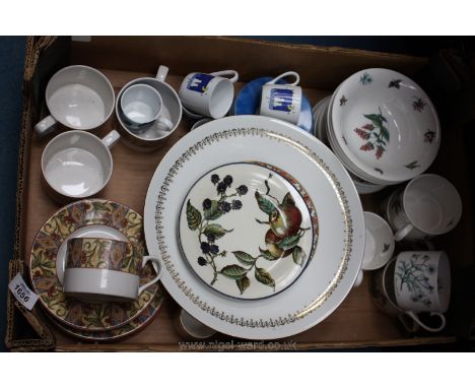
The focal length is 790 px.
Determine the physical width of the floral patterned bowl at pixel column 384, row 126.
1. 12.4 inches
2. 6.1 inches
2
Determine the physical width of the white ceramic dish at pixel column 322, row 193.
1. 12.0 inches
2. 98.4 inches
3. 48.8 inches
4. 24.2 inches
1
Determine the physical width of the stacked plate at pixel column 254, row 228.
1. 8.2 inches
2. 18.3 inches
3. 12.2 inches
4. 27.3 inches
3
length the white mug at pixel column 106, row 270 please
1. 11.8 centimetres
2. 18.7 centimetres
1
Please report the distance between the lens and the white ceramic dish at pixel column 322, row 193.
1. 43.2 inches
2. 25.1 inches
1
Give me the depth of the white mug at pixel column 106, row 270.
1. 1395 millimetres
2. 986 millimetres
2
